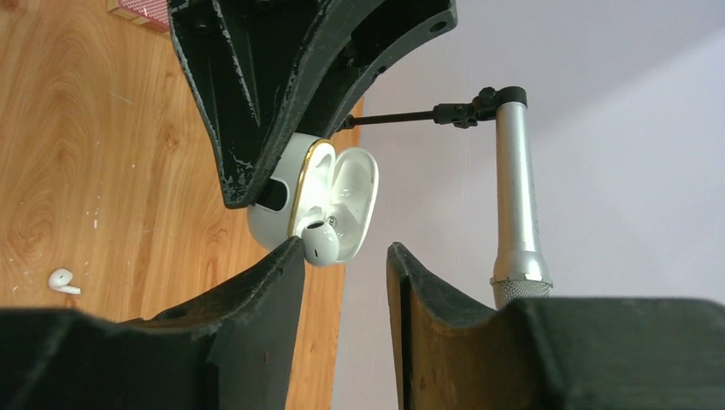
Could you estimate how far the seated white earbud at <321, 239> is from the camera?
=> Roughly 14.6 centimeters.
Report the distance the white charging case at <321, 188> lies ahead of the fingertips along the gripper's heading.
=> Roughly 1.8 centimeters.
Is my end effector aligned on the white charging case inside 3 centimeters? (Y/N)
=> Y.
